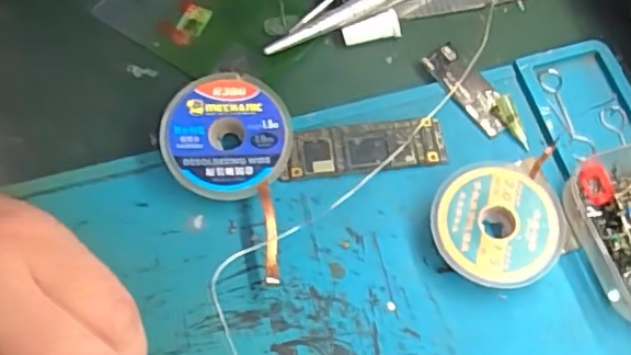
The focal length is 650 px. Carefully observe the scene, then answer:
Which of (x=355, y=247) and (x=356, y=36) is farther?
(x=356, y=36)

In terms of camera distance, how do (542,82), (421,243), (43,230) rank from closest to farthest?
1. (43,230)
2. (421,243)
3. (542,82)

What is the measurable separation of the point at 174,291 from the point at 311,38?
0.374 feet

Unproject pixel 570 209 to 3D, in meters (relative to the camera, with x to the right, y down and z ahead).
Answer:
(0.091, 0.012, 0.225)

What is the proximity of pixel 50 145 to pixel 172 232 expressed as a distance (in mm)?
62

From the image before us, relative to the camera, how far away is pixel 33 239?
0.186 metres

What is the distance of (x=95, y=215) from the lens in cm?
23.9

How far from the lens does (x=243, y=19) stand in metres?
0.274

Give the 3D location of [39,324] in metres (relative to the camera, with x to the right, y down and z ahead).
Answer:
(-0.068, 0.037, 0.168)

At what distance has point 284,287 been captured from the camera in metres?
0.225

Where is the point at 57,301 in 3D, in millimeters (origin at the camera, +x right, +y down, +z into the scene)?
(-67, 33, 175)

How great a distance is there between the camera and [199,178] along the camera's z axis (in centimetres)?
23.4

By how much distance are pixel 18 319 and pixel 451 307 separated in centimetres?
13.2

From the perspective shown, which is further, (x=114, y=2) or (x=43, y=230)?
(x=114, y=2)

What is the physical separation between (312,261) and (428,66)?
0.092 m

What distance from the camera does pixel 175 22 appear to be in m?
0.277

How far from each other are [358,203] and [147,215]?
7.6 cm

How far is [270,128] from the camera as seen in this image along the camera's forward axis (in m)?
0.238

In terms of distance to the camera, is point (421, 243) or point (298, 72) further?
point (298, 72)

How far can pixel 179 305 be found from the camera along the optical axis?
0.225 meters

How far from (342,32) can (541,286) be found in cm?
12.8

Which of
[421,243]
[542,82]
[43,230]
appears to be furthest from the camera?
[542,82]

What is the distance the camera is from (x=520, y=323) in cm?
21.7
